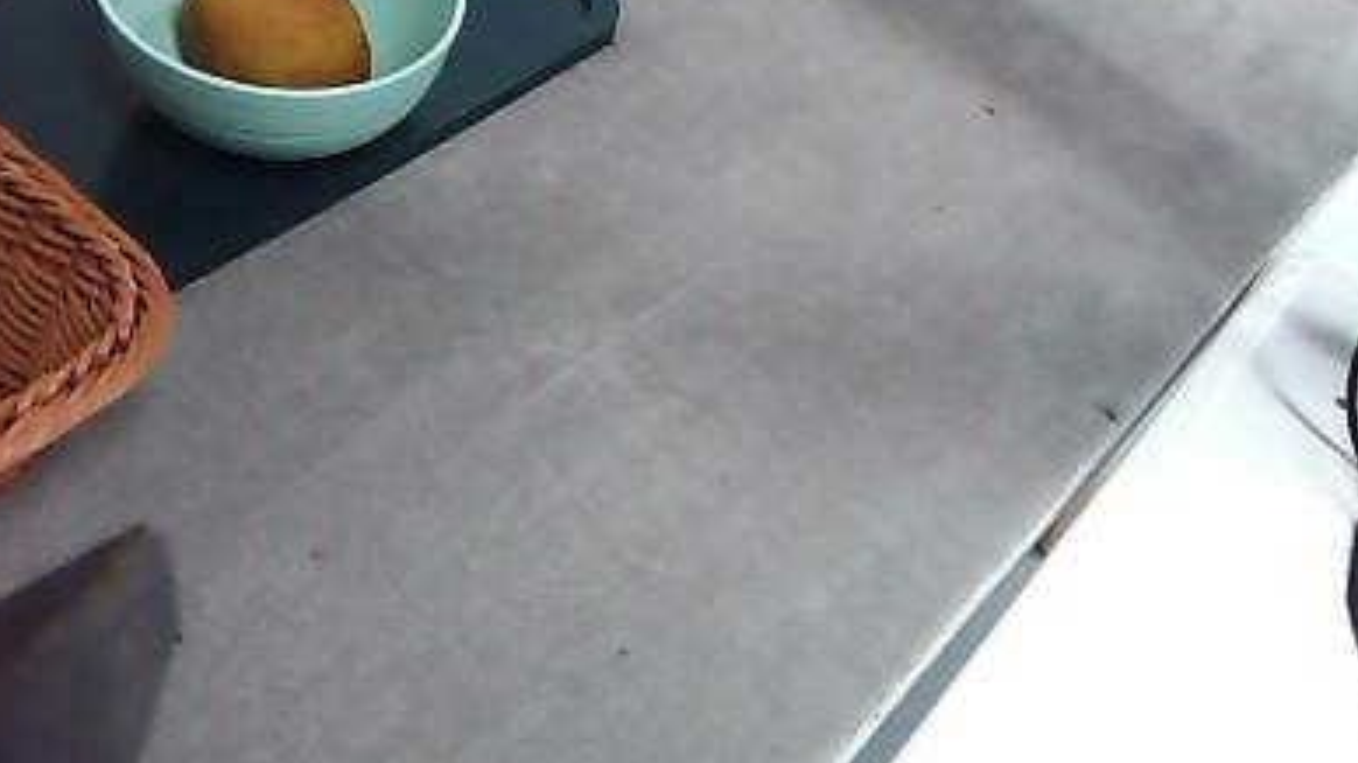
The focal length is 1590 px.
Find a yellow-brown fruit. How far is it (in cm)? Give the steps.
Pixel: (271, 15)
Edges: (180, 21), (362, 21)
Size in pixels = 362 - 180 = 182 px
Physical size: about 6.1 cm
Distance = focal length * physical size / size in pixels = 1590 * 6.1 / 182 = 53.3 cm
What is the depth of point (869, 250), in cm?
60.8
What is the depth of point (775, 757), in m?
0.451
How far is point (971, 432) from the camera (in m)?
0.556
